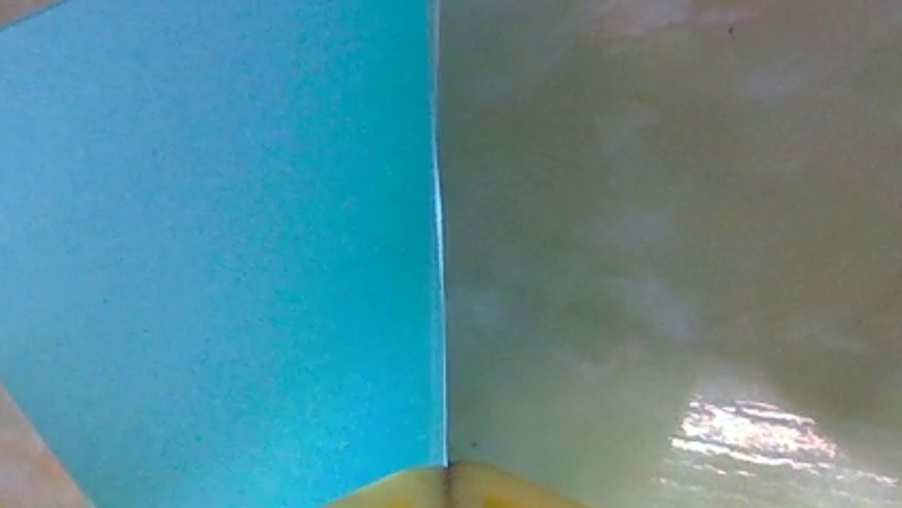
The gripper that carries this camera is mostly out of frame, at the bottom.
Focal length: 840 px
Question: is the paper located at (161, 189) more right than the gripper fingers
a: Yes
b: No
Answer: b

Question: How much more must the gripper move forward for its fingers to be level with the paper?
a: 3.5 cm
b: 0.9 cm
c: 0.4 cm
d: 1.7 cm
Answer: a

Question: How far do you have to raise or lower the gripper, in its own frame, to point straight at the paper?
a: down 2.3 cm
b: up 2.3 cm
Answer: b

